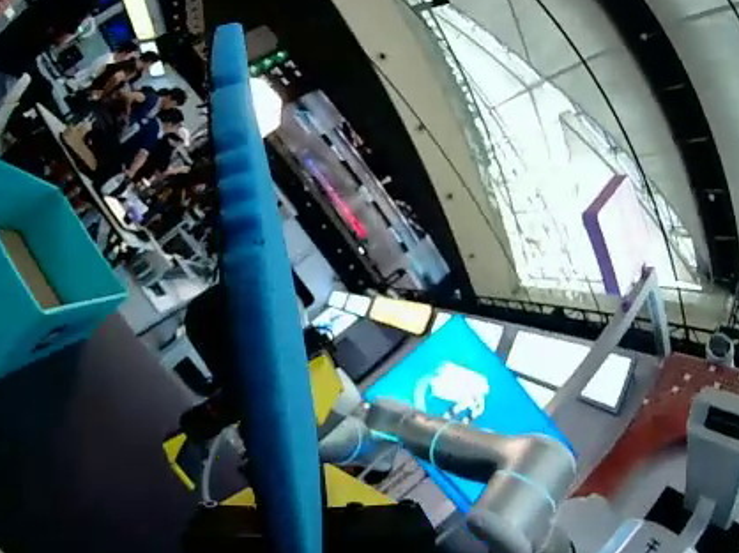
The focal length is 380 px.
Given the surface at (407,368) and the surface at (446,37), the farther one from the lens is the surface at (446,37).
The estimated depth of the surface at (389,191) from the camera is 22.1 feet.
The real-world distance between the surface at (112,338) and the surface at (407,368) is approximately 4.5 feet.
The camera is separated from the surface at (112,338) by 2.4 feet.
